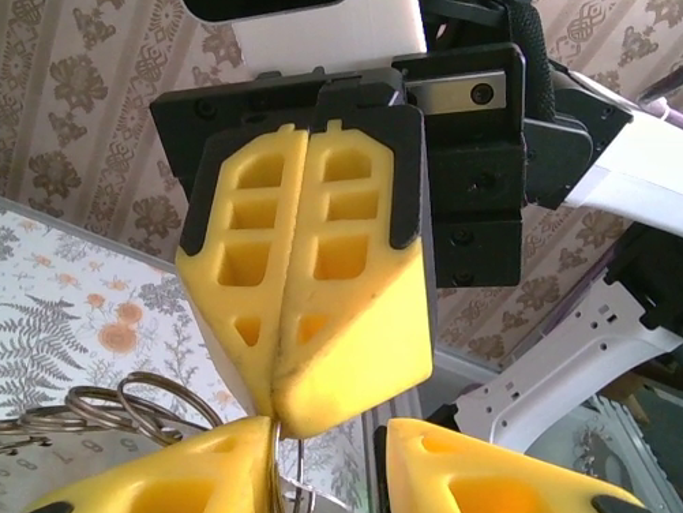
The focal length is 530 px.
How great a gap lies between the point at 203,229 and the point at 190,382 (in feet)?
1.660

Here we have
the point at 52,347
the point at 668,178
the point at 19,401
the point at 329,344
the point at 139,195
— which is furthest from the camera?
the point at 139,195

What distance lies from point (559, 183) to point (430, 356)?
165mm

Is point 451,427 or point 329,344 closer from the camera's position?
point 329,344

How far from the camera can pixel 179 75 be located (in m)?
0.618

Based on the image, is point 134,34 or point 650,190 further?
point 134,34

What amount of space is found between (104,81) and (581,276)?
2.347 feet

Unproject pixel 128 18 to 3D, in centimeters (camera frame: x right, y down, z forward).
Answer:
(-23.9, -26.7, 57.9)

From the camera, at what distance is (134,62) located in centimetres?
60.7

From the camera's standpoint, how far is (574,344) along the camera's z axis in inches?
17.83

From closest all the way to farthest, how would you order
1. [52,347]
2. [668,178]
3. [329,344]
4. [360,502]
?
[329,344] → [668,178] → [52,347] → [360,502]

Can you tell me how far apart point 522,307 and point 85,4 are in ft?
2.385

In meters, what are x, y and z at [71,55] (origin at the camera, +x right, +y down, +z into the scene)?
(-0.315, -0.235, 0.600)

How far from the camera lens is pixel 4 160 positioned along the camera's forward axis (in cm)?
67.2

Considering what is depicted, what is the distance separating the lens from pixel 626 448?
919mm

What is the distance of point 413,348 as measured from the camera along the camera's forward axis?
0.340 feet

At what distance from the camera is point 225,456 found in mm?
75

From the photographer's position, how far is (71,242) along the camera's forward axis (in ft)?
2.101

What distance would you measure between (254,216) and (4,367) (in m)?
0.488

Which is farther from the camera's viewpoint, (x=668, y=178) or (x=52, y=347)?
(x=52, y=347)

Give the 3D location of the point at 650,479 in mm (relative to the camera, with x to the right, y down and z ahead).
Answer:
(503, 363, 881)

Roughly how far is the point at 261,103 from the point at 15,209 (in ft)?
2.055

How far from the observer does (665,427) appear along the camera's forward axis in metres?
2.460
